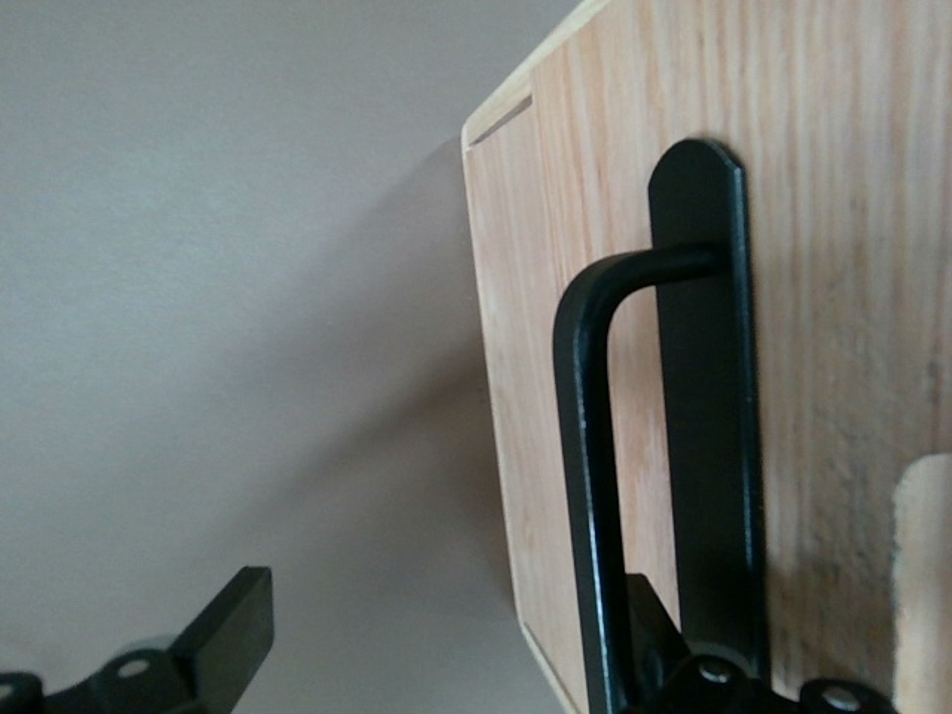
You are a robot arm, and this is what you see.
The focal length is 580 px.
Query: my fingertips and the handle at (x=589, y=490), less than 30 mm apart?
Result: no
